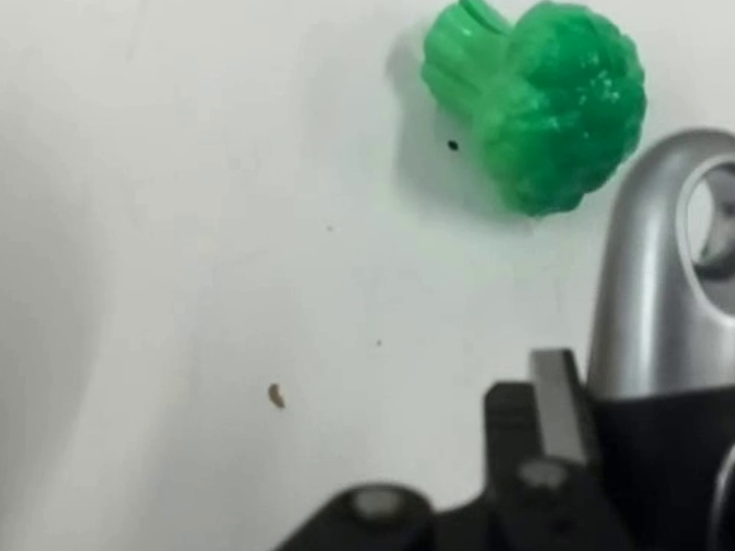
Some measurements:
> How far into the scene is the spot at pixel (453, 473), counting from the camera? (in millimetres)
293 mm
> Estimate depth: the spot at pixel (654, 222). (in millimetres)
148 mm
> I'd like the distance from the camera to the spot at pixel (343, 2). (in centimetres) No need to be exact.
33 cm
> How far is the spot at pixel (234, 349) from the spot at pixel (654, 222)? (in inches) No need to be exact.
7 in
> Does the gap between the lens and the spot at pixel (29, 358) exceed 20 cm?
Yes
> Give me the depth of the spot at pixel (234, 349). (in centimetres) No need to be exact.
30 cm
